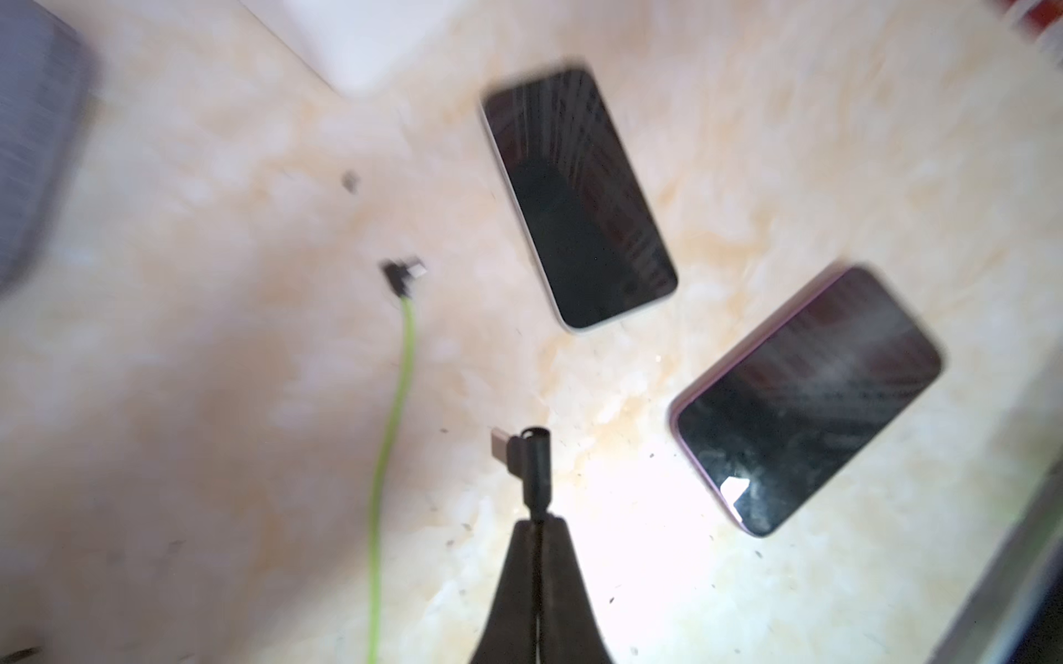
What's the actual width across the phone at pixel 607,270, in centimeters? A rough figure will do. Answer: 7cm
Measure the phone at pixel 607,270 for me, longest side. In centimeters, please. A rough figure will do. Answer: 14cm
